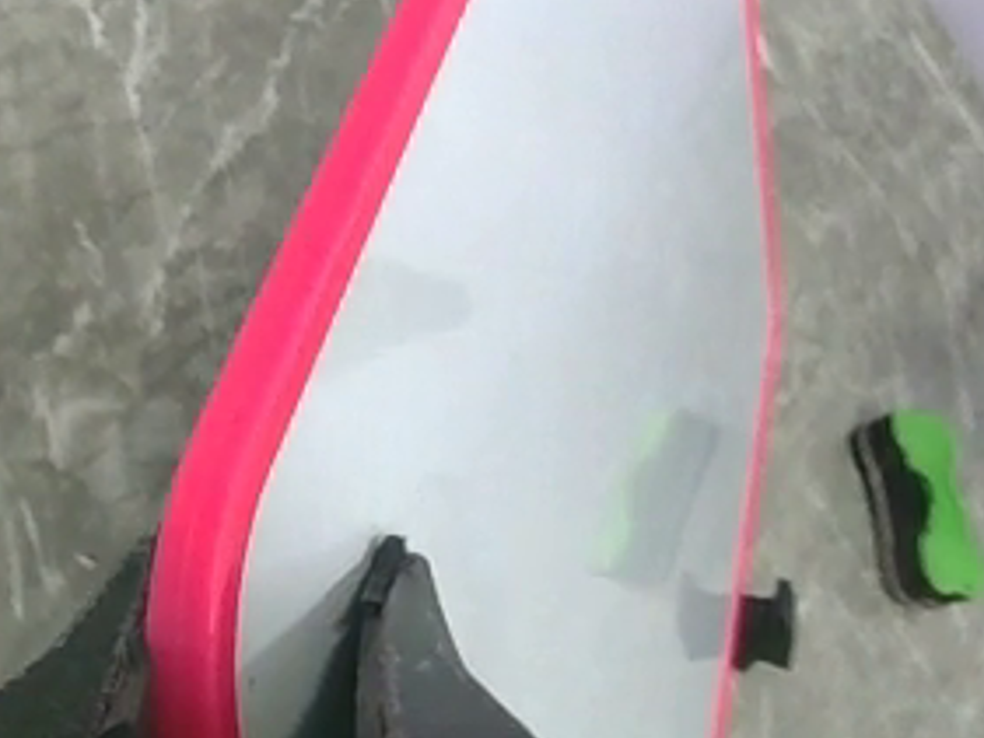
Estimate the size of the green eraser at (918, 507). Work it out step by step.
Actual span ≈ 7.1 cm
Edges: (897, 415), (941, 602)
Apparent span = sqrt((941 - 897)^2 + (602 - 415)^2) = 192 px
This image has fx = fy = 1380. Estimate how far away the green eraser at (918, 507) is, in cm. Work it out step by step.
Distance from the camera = focal length * actual span / apparent span = 1380 * 7.1 / 192 = 51.0 cm
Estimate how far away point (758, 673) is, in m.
0.448
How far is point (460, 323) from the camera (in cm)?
15.6
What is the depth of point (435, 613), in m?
0.121
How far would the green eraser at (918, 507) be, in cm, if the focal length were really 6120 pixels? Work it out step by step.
Distance from the camera = focal length * actual span / apparent span = 6120 * 7.1 / 192 = 226.3 cm
